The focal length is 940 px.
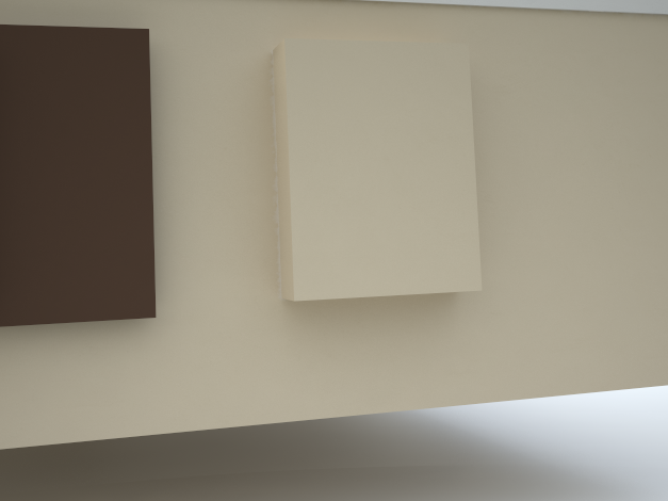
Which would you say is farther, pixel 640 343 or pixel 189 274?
pixel 640 343

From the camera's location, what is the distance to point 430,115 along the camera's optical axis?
507 cm

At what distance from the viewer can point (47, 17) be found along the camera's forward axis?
4738 millimetres

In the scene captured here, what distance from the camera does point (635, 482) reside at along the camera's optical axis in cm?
644

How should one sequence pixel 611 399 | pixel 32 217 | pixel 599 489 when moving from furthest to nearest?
1. pixel 611 399
2. pixel 599 489
3. pixel 32 217

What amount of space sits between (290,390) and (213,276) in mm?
736

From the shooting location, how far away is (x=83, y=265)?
4.66 m

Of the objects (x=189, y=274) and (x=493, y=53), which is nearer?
(x=189, y=274)

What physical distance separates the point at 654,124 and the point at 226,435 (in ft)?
15.4

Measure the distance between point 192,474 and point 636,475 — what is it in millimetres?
3152

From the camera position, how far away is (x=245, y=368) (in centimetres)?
504

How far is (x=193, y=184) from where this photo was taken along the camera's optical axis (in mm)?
4960

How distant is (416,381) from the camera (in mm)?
5328

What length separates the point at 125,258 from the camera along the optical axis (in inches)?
186

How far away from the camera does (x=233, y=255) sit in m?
5.02

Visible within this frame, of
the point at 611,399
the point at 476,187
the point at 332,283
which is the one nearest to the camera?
the point at 332,283

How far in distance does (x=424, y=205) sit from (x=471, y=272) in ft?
1.47

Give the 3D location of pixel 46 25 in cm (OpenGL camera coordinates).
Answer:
(-147, 115, -473)

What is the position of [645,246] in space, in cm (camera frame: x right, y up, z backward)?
(190, 3, -580)

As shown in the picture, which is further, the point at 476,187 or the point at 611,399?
the point at 611,399

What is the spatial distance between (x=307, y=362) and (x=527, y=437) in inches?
137

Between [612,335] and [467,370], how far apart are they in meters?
0.97

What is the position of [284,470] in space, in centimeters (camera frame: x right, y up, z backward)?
(-36, -162, -716)
